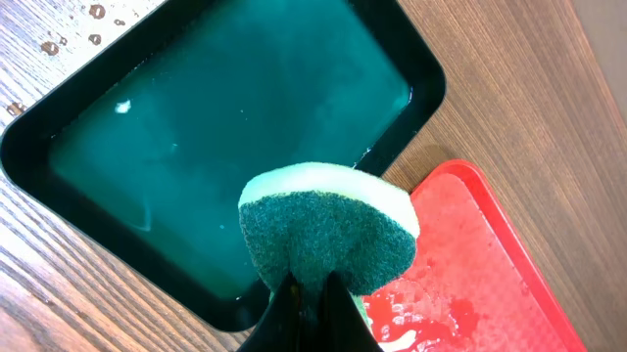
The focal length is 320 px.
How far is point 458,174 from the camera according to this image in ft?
1.08

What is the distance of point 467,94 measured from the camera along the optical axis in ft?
1.11

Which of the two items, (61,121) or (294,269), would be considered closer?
(294,269)

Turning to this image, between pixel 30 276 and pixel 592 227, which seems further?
pixel 592 227

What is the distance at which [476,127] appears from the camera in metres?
0.34

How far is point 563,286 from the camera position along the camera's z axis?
419 millimetres

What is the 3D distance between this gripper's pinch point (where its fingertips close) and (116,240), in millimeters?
165

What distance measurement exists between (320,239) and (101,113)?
0.20 meters

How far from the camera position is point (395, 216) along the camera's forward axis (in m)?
0.08

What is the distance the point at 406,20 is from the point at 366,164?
0.400ft

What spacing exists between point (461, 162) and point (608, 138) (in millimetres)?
296

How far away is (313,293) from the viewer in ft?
0.28

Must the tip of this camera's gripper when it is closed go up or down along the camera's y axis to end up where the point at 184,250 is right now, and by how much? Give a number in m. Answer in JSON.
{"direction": "down", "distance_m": 0.021}

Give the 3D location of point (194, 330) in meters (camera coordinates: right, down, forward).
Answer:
(-0.092, 0.119, 0.243)

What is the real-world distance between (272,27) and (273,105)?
0.06m

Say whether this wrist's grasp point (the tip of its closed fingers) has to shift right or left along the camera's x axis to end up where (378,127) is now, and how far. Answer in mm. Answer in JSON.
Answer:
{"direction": "right", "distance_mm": 60}

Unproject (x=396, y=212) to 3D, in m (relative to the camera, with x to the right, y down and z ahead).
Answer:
(0.020, 0.009, 0.079)

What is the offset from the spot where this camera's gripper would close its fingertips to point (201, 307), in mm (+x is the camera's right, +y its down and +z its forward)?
(-77, 56, 123)

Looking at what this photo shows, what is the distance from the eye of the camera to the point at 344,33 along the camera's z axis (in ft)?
0.90

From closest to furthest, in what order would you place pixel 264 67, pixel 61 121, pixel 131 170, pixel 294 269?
1. pixel 294 269
2. pixel 61 121
3. pixel 131 170
4. pixel 264 67

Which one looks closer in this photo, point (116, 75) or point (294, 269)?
point (294, 269)

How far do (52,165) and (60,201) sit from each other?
32 millimetres

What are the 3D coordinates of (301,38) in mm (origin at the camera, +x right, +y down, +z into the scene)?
(-11, -114, 260)

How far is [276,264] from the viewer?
0.09 meters

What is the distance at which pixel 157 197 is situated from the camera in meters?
0.23

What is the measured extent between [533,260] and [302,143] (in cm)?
33.7

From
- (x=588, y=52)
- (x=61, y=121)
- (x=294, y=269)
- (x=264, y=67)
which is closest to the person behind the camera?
(x=294, y=269)
